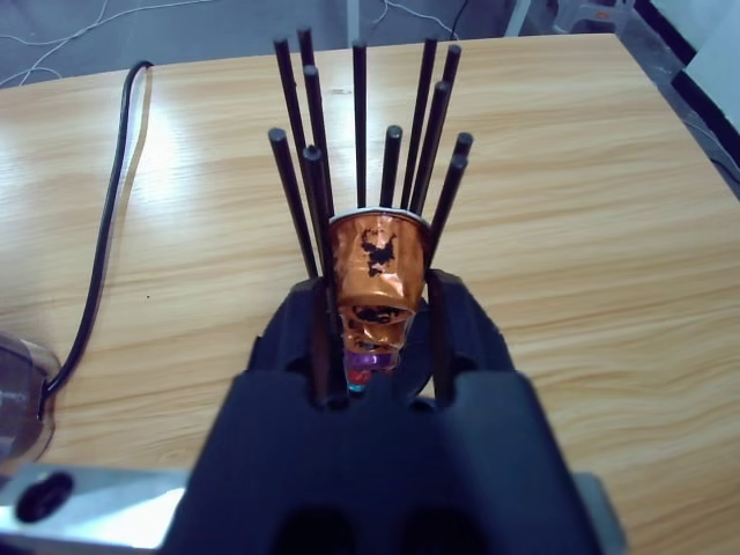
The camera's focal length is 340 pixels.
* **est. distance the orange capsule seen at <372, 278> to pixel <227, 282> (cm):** 21.4
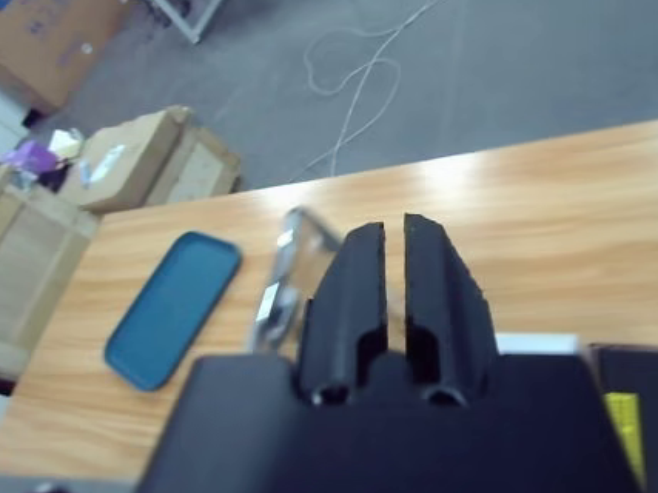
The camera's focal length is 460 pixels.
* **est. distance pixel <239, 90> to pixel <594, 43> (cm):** 194.3
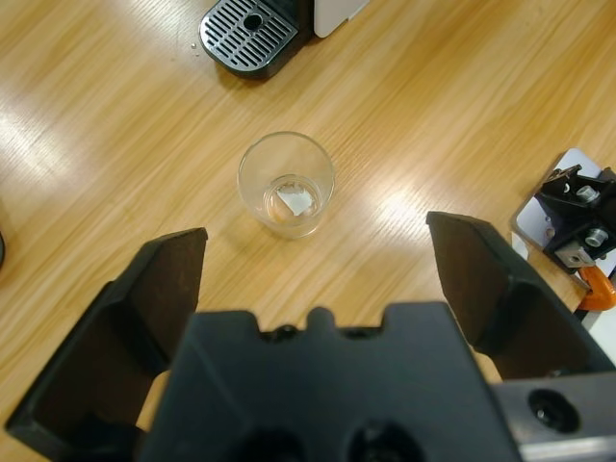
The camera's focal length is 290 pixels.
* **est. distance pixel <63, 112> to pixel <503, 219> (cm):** 46.9
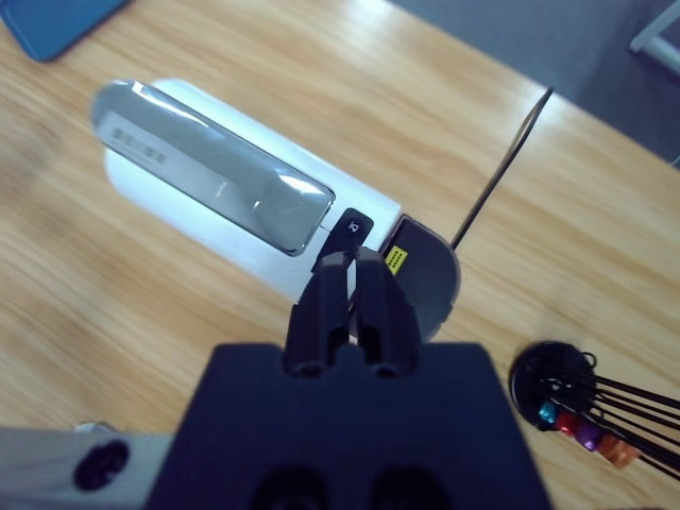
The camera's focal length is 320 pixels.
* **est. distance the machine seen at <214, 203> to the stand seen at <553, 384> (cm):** 43.5
